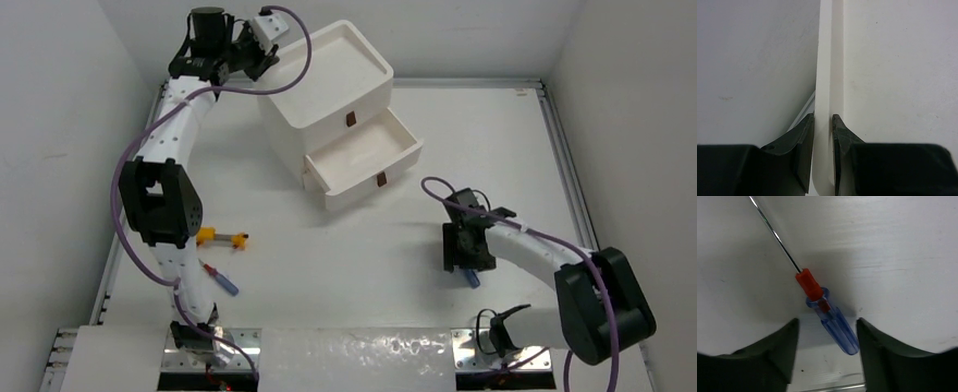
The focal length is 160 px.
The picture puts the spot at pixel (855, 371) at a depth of 20.6 cm.
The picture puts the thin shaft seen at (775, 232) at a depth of 10.5 cm.
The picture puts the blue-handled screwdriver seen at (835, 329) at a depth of 13.9 cm.
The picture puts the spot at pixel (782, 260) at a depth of 11.6 cm.
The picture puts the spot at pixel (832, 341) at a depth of 17.0 cm.
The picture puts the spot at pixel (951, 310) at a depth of 16.2 cm.
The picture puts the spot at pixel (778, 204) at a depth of 9.7 cm.
